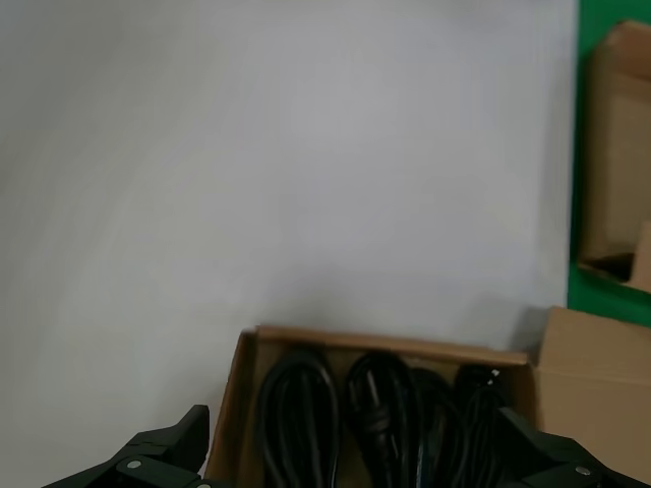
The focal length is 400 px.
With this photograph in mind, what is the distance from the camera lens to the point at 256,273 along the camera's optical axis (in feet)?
0.985

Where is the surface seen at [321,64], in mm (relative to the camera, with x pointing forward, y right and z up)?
(360, -5, 165)

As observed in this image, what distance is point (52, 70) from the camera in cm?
31.8

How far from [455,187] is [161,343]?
10.44 inches

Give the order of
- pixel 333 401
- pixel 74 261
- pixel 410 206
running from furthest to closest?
pixel 410 206, pixel 74 261, pixel 333 401

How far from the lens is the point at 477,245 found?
0.334m

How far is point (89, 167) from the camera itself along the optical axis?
0.302 m

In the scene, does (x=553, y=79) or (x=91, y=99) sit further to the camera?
(x=553, y=79)

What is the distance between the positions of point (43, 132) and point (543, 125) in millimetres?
435

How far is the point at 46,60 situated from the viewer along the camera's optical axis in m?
0.320

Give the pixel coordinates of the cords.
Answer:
[376,417]

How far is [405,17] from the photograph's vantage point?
0.391 meters

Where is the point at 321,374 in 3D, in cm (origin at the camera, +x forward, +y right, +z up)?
(25.1, -0.4, -8.1)

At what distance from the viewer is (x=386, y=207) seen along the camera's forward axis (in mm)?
331

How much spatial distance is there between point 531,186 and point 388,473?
0.883ft

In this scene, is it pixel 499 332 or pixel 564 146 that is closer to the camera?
pixel 499 332

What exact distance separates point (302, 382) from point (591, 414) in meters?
0.202

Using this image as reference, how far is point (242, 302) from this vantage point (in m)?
0.293
